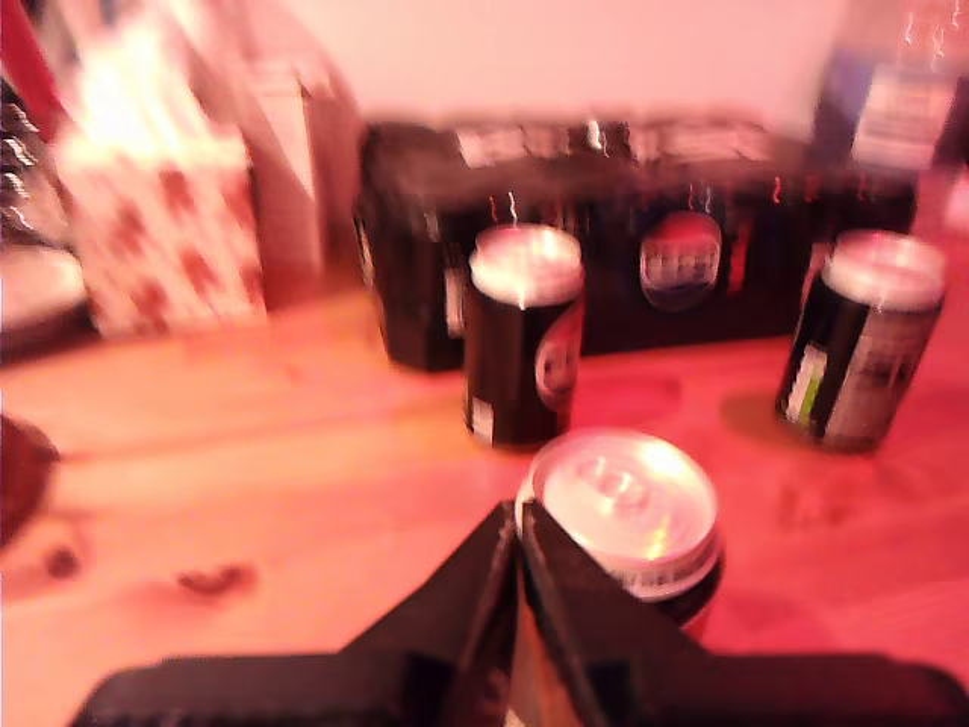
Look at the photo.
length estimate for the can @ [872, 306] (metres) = 0.124
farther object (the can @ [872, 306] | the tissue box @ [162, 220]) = tissue box
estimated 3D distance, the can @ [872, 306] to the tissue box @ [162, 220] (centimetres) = 43.7
